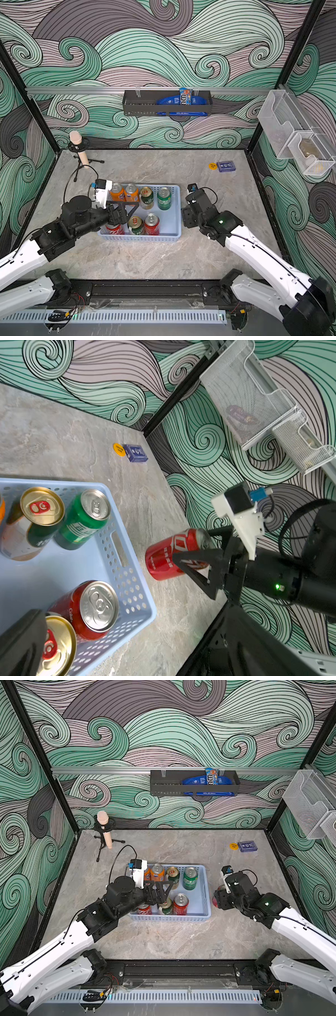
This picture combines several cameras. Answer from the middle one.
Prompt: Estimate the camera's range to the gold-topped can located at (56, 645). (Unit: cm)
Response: The camera is 16.0 cm from the gold-topped can located at (56, 645).

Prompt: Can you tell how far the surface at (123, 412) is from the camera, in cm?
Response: About 73.1 cm.

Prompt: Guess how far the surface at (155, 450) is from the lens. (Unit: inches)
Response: The camera is 34.2 in from the surface at (155, 450).

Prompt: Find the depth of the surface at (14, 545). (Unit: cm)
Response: About 22.0 cm from the camera.

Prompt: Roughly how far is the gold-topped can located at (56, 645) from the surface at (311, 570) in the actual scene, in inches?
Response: It's about 11.5 in.

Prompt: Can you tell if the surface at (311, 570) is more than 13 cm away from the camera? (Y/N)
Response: Y.

